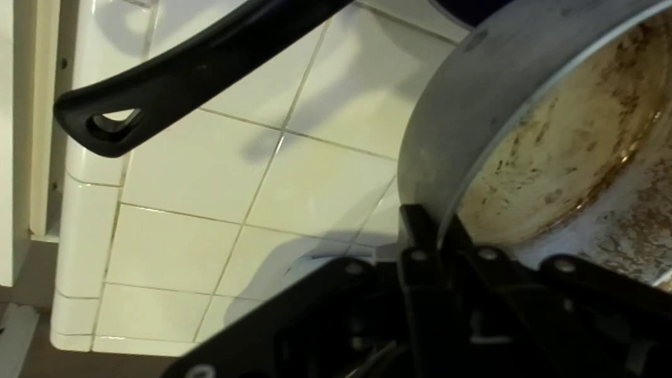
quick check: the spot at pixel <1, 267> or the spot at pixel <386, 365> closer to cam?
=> the spot at pixel <386, 365>
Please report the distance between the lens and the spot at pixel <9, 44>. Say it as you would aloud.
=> three hundred fifty millimetres
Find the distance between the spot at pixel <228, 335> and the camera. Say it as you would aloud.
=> ninety-seven millimetres
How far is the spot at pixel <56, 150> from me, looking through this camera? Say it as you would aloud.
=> four hundred eighty-seven millimetres
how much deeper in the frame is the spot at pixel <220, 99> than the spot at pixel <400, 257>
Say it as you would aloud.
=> two hundred sixteen millimetres
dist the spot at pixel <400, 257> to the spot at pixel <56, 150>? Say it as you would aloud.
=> four hundred seventy-six millimetres
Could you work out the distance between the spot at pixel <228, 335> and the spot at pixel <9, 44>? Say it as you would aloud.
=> three hundred sixty-three millimetres
